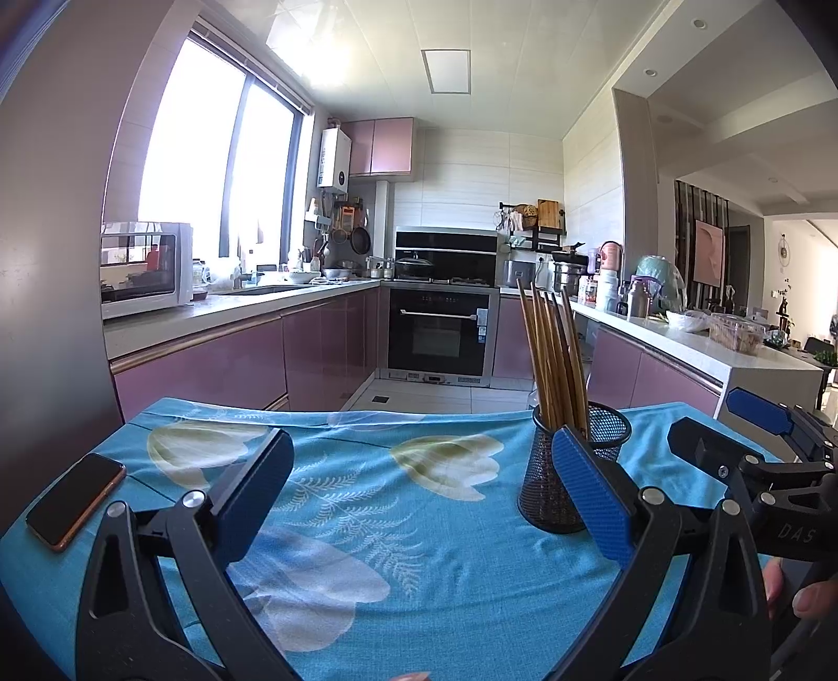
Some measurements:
If you covered the left half of this photo with your hand, would most of the microwave located at (161, 265) still be visible?
no
Would the microwave located at (161, 265) sit on the left once the photo is rotated through 180 degrees?
no
